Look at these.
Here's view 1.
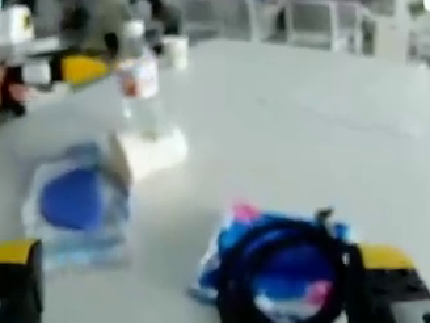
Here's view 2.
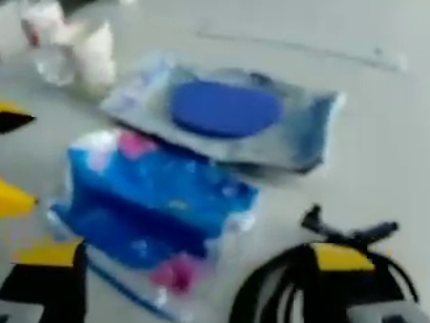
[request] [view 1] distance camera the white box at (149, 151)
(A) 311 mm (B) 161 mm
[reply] A
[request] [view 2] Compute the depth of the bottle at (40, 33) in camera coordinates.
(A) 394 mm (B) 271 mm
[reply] B
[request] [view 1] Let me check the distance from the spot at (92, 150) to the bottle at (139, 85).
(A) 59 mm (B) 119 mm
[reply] B
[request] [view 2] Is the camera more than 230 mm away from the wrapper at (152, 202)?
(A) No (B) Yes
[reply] A
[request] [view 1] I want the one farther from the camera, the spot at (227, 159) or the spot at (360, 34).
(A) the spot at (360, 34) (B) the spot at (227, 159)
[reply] A
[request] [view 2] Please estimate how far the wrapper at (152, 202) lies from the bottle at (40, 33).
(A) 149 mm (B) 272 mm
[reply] B
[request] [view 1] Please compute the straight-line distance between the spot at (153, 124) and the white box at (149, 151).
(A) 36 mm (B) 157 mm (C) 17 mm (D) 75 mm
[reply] B
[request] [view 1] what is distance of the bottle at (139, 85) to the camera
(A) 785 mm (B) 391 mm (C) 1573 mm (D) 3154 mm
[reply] B
